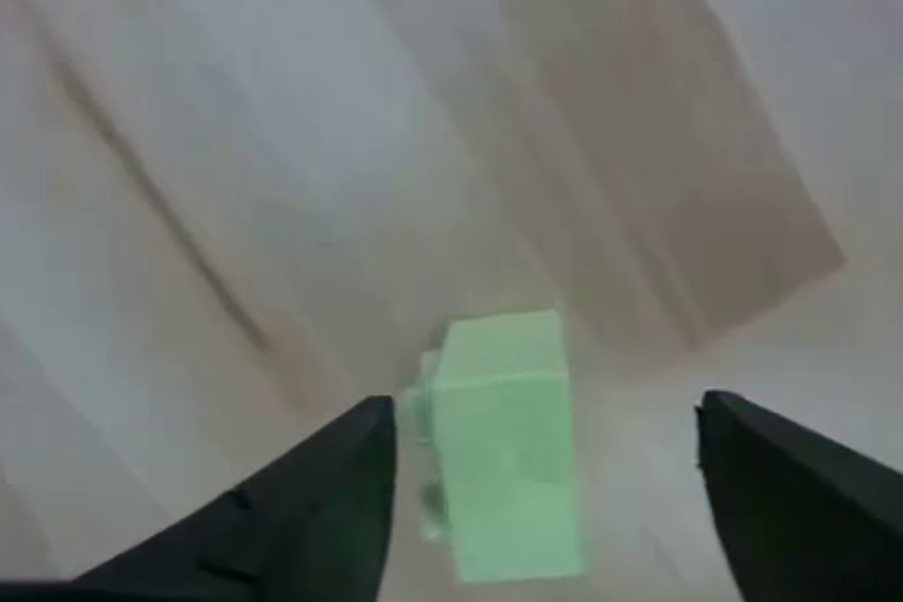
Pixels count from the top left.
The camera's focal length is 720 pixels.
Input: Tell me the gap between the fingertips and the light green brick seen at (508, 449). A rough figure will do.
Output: about 1 cm
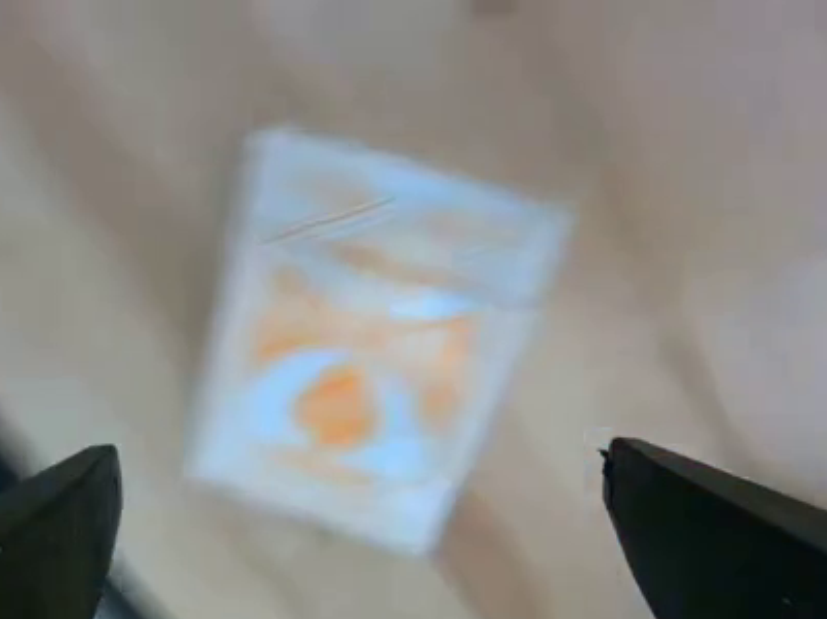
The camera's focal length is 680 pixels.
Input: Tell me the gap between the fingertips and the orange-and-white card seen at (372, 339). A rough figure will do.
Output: about 5 cm
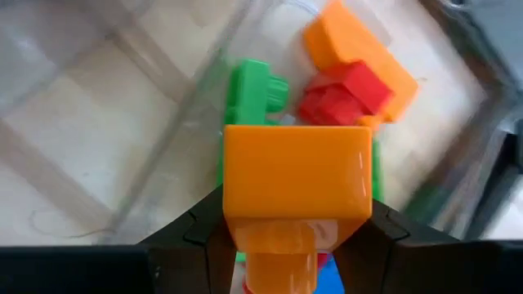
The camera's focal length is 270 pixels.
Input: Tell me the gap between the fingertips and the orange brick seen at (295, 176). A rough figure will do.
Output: about 4 cm
